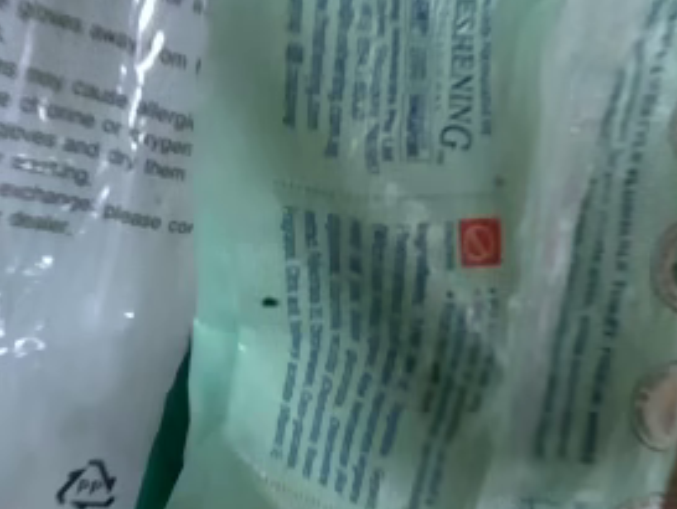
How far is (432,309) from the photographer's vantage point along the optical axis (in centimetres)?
9.4

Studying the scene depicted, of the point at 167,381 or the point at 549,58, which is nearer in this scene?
the point at 549,58

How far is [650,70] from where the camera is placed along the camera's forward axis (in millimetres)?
97

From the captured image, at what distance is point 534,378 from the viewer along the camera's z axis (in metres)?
0.100

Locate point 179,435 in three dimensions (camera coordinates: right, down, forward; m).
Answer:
(-0.023, 0.027, 0.120)

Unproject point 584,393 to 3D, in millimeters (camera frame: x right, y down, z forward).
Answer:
(32, 18, 102)

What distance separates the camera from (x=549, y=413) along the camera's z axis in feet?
0.333

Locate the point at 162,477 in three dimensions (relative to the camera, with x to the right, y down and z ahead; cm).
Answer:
(-2.6, 3.4, 12.2)

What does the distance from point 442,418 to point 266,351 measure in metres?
0.023

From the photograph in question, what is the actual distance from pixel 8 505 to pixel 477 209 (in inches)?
3.13

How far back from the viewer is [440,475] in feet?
0.330

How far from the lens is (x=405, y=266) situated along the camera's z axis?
9.2 centimetres

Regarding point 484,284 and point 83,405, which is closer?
point 484,284

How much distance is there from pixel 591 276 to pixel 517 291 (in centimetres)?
1.1

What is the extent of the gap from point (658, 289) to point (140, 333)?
71mm

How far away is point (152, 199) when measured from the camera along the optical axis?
0.111 meters

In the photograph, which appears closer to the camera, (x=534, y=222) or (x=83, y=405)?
(x=534, y=222)

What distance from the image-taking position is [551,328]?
0.325ft

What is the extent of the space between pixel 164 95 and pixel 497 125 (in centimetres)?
4.4

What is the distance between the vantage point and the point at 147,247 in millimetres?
112
